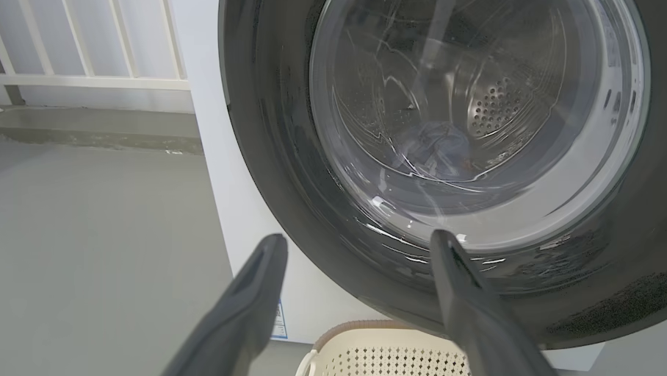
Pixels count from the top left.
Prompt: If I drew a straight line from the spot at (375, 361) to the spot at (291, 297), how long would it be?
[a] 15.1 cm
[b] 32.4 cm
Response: a

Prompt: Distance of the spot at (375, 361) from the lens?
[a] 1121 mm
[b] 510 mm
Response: b

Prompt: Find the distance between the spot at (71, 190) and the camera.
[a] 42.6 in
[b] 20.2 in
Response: a

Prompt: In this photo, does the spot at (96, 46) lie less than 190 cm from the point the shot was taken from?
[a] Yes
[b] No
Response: a

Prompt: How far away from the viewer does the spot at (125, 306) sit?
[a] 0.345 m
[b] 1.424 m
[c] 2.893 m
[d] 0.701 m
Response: d

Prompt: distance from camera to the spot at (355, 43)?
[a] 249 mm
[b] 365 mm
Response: b

